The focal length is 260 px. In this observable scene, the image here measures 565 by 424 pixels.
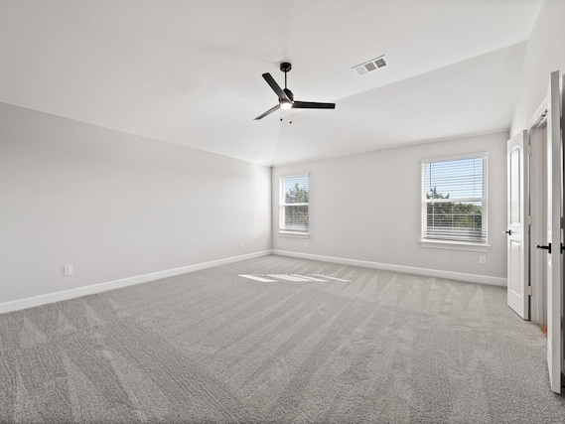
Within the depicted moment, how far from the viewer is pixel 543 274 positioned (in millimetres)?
2902

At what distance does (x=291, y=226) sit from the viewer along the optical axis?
6.99 metres

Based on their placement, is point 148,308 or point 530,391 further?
point 148,308

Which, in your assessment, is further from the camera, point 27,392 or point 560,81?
point 560,81

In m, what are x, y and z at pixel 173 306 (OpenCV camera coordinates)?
(-1.41, 1.21, 3.24)

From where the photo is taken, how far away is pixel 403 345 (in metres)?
2.38

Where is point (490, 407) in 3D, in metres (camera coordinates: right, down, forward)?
(1.27, 1.20, 1.65)

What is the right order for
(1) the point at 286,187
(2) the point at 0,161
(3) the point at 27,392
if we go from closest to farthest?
(3) the point at 27,392, (2) the point at 0,161, (1) the point at 286,187

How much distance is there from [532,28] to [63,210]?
19.2 ft

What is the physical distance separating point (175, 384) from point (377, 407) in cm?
135

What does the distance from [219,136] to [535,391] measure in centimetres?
517

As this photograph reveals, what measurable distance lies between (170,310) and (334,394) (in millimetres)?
2223

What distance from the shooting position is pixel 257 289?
400cm

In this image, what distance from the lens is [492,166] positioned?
4.41 meters

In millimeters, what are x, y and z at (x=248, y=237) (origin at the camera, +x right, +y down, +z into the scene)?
(-878, 657, 6514)

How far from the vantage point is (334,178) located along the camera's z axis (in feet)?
20.0

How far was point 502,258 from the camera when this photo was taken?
14.1ft

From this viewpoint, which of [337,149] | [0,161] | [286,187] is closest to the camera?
[0,161]

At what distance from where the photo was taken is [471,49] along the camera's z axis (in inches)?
118

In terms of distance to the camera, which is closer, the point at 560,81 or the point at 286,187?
the point at 560,81

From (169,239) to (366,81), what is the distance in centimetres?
419

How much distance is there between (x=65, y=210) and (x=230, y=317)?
109 inches

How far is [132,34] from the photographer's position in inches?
102
